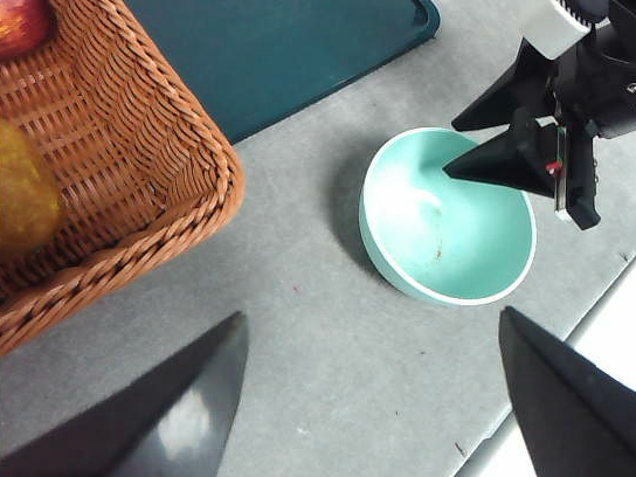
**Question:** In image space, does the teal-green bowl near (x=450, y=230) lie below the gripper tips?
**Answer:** no

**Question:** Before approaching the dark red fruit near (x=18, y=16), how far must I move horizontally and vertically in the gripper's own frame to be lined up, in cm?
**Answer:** left 19.2, up 6.2

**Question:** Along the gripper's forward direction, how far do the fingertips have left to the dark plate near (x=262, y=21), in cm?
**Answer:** 32.4

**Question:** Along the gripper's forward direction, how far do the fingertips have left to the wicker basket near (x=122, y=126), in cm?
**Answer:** 20.6

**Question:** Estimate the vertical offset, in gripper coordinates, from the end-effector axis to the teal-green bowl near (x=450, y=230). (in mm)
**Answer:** down 91

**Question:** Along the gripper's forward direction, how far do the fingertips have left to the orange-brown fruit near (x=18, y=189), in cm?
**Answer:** 12.9

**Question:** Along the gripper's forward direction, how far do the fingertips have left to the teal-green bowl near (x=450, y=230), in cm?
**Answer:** 25.7

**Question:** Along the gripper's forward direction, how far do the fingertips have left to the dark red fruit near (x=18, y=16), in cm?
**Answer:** 19.5

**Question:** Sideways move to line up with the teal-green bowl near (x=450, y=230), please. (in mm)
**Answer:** right 55

